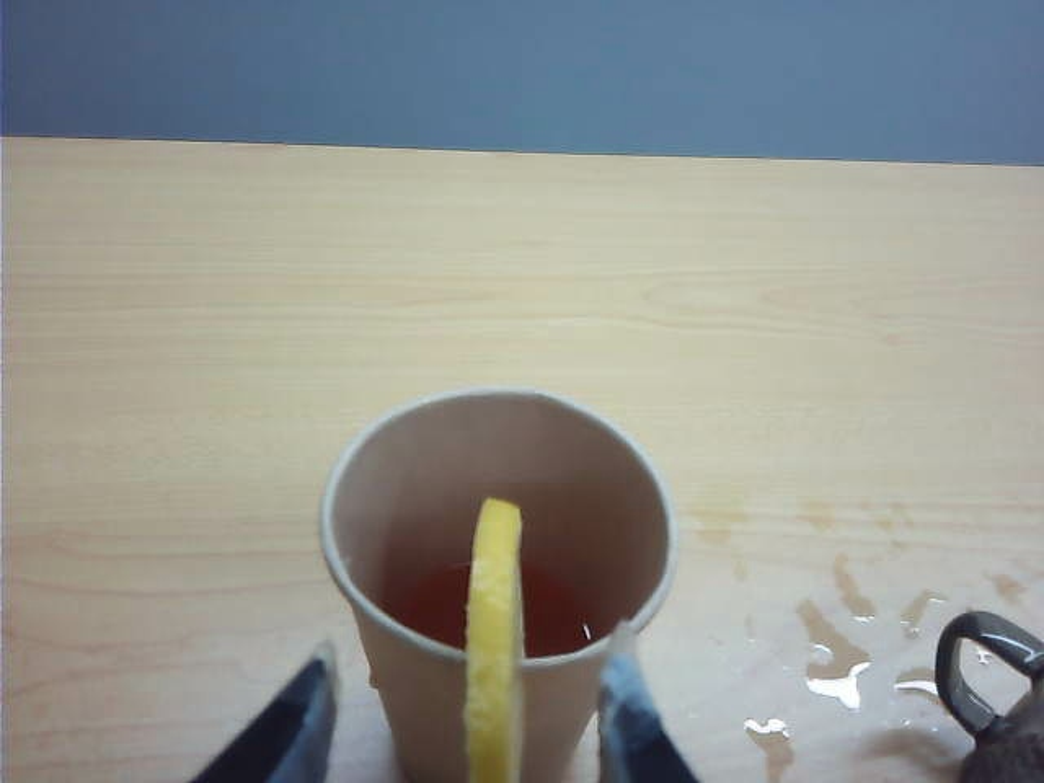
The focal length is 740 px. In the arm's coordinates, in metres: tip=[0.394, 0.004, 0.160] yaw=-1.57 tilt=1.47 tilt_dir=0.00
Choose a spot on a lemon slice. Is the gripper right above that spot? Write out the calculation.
Lemon slice: pixel (495, 591)
Where the gripper would land: (465, 728)
Gap right in the image ≈ 0.003 m
Gap up in the image ≈ 0.016 m
Image right, in the arm's axes = (cos(yaw), sin(yaw)) = (cos(-1.57), sin(-1.57)) = (0.001, -1.000)
Image up, in the arm's axes = (-sin(yaw), cos(yaw)) = (1.000, 0.001)
Move = gap right × image right + gap up × image up = 0.003 × (0.001, -1.000) + 0.016 × (1.000, 0.001) = (0.016, -0.003) m
New position = tip + move = (0.394, 0.004) + (0.016, -0.003) = (0.410, 0.001) m
Distance to move = √(0.016² + (-0.003)²) = 0.016 m
Lined up (within 0.02 m)? 0.016 < 0.02, so yes
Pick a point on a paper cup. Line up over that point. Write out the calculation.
Paper cup: pixel (408, 488)
Where the gripper would land: (465, 728)
Gap right in the image ≈ -0.023 m
Gap up in the image ≈ 0.082 m
Image right, in the arm's axes = (cos(yaw), sin(yaw)) = (cos(-1.57), sin(-1.57)) = (0.001, -1.000)
Image up, in the arm's axes = (-sin(yaw), cos(yaw)) = (1.000, 0.001)
Move = gap right × image right + gap up × image up = -0.023 × (0.001, -1.000) + 0.082 × (1.000, 0.001) = (0.082, 0.023) m
New position = tip + move = (0.394, 0.004) + (0.082, 0.023) = (0.476, 0.027) m
Distance to move = √(0.082² + 0.023²) = 0.085 m
Already lined up (within 0.02 m)? 0.085 ≥ 0.02, so no
